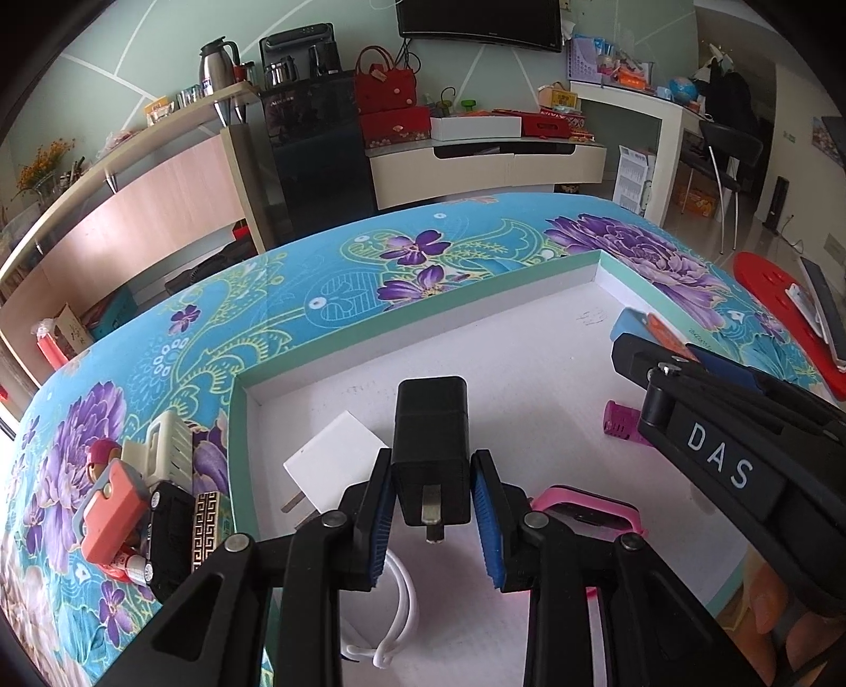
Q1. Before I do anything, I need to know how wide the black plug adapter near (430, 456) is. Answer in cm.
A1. 2.5 centimeters

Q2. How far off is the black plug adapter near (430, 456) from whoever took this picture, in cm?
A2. 10.5 centimeters

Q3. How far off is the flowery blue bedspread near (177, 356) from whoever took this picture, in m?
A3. 0.228 meters

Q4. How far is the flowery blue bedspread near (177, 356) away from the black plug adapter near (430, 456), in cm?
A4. 26.1 centimeters

